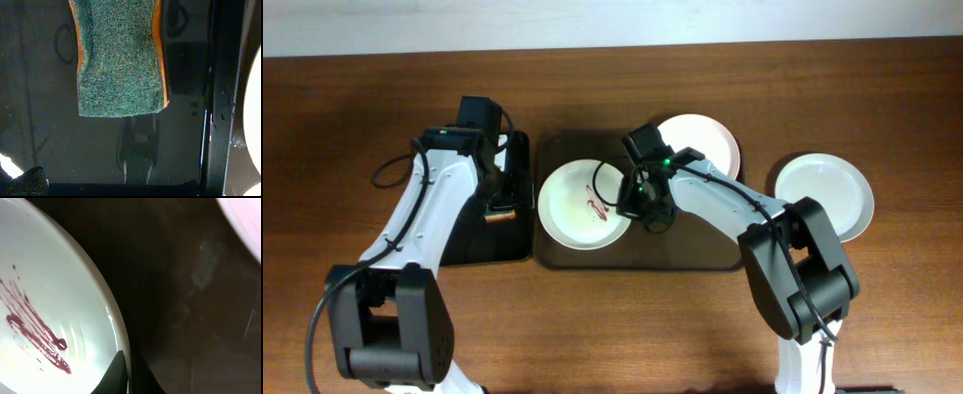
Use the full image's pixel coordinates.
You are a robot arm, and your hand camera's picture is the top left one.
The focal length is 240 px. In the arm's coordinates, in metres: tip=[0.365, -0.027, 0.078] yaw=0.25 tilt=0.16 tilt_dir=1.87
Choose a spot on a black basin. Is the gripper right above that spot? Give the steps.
Black basin: pixel (14, 76)
Going straight down, the gripper lands at: (156, 107)
Error right in the picture: about -0.097 m
Error up in the picture: about 0.021 m
Picture right, in the arm's axes = (cos(yaw), sin(yaw)) = (cos(0.25), sin(0.25)) = (0.969, 0.247)
Picture up, in the arm's axes = (-sin(yaw), cos(yaw)) = (-0.247, 0.969)
Move = error right * picture right + error up * picture up = -0.097 * (0.969, 0.247) + 0.021 * (-0.247, 0.969) = (-0.099, -0.004) m
Goal = tip + move = (0.365, -0.027) + (-0.099, -0.004) = (0.266, -0.031) m
Distance to move = sqrt((-0.099)^2 + (-0.004)^2) = 0.099 m
Lined up (within 0.02 m)? 0.099 >= 0.02, so no
